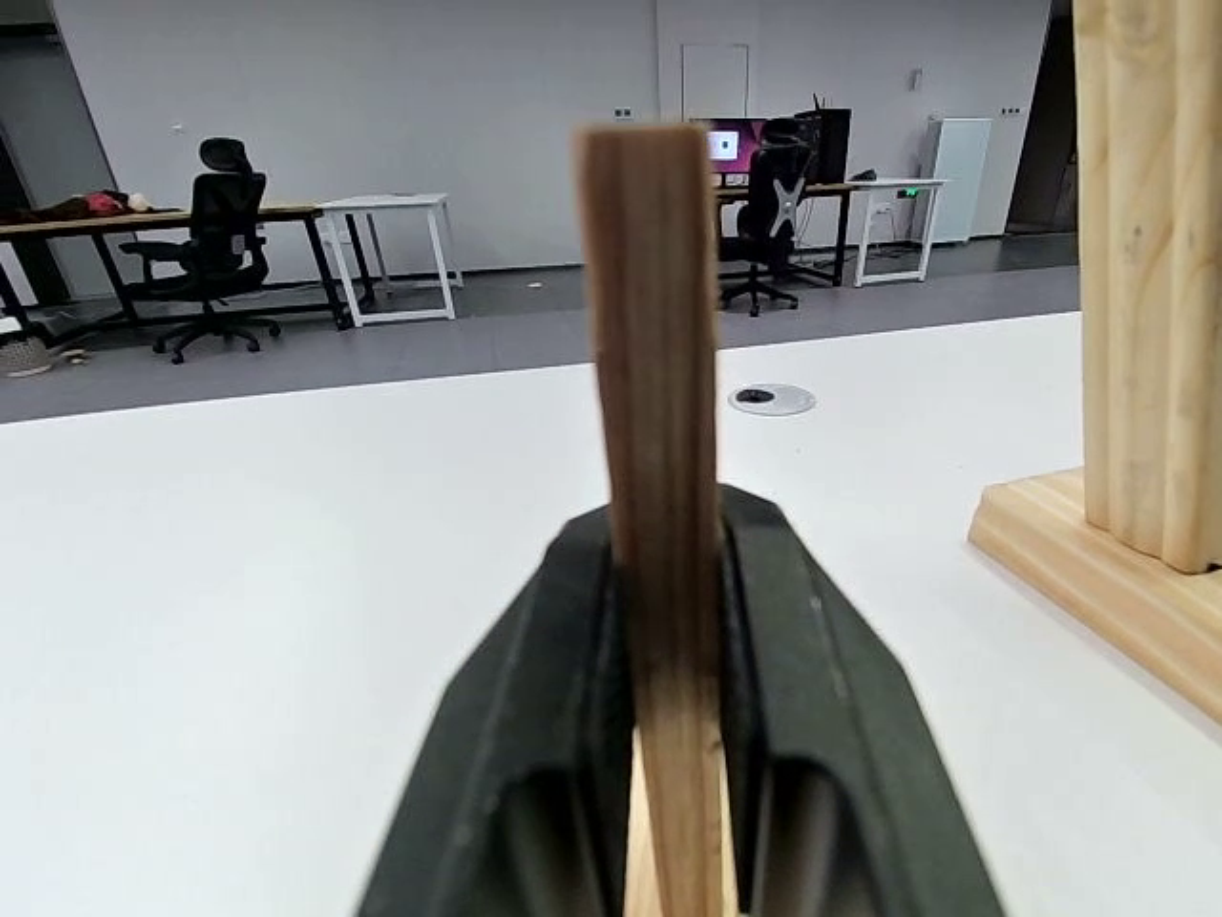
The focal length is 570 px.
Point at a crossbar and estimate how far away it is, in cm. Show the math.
Pixel: (659, 497)
Endpoints: (611, 526), (720, 516)
Span in pixels = √((720 − 611)² + (526 − 516)²) = 109 px
Physical span ≈ 1.3 cm
Distance = focal length × physical span / span in pixels = 570 × 1.3 / 109 = 6.8 cm
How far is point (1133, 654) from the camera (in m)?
0.16
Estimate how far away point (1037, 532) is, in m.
0.19
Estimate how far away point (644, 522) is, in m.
0.07
